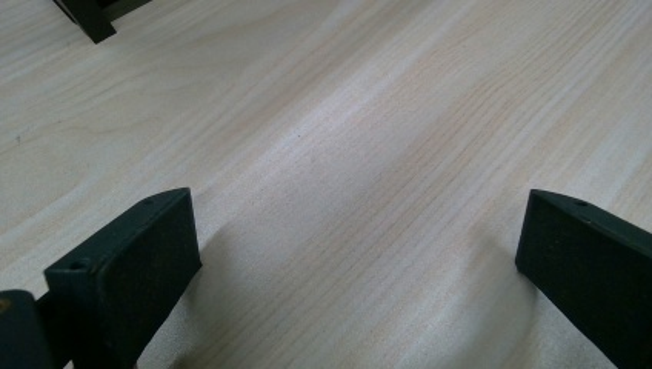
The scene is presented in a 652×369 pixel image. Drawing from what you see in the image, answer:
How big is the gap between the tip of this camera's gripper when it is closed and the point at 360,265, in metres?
0.033

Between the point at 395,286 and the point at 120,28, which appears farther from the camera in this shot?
the point at 120,28

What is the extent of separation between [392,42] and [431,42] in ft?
0.073

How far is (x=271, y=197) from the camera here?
150 mm

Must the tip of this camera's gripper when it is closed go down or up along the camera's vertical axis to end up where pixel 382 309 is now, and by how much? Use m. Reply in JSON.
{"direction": "down", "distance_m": 0.040}

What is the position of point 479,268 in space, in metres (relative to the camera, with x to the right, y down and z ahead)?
(0.061, 0.033, 0.134)

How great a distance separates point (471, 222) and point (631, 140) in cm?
9.6

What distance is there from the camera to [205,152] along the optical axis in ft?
0.527

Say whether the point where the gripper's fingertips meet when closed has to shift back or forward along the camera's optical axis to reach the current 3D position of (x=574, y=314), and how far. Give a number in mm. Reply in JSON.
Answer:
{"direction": "back", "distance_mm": 31}

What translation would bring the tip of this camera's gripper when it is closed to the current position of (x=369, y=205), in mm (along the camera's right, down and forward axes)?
(10, 1, 33)

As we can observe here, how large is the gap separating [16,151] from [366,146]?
0.564 feet

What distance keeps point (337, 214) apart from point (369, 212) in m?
0.014

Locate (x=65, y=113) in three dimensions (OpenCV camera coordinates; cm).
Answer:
(-13.6, -3.8, 17.3)

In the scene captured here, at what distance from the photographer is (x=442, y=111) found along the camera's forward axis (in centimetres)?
17.2

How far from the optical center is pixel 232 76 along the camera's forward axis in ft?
0.602

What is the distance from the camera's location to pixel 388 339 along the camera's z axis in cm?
12.2

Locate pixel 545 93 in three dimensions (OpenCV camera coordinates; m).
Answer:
(0.117, -0.049, 0.177)

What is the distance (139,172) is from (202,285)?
0.073m

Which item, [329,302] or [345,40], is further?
[345,40]

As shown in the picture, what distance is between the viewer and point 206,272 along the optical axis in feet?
0.401

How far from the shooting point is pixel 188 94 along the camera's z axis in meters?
0.177

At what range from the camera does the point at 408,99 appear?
0.572 feet

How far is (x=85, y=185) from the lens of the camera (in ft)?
0.501

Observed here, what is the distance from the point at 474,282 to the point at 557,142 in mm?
86

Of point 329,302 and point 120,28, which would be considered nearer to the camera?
point 329,302
